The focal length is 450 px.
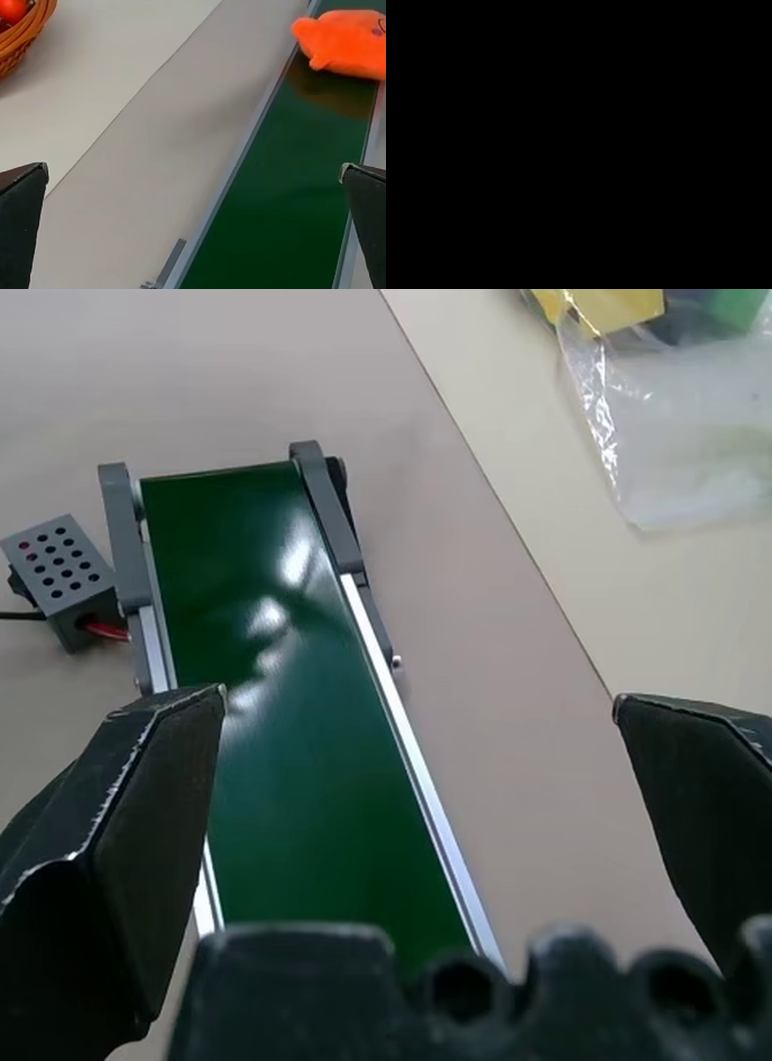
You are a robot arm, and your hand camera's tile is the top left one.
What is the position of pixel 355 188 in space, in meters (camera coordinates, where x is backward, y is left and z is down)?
(-0.102, -0.036, 0.010)

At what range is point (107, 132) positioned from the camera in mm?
404

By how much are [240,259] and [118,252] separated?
106mm

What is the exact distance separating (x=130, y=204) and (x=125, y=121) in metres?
0.10

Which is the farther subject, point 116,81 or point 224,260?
point 116,81

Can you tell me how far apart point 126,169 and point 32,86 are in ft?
0.50

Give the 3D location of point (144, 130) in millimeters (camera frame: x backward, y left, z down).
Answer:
(-411, 46, -13)

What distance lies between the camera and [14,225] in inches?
3.03

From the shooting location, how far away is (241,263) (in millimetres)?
241

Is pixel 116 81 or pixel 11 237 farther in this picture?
pixel 116 81

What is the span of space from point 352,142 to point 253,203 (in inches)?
3.85

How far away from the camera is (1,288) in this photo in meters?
0.07

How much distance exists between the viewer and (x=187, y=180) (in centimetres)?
37.0

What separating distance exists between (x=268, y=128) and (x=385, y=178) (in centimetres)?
23.5

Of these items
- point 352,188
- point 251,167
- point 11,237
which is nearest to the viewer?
point 11,237

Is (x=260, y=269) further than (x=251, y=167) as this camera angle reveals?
No

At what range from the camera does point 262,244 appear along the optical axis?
0.25 meters

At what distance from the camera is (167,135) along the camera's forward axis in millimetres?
407

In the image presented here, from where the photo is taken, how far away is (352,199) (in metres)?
0.10

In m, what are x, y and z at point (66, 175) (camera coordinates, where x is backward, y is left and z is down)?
(-0.361, 0.105, 0.026)

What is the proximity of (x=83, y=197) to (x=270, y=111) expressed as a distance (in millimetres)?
159

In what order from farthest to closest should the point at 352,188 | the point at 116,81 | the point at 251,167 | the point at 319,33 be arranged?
the point at 116,81 > the point at 319,33 > the point at 251,167 > the point at 352,188

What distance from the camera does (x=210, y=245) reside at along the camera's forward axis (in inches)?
9.75
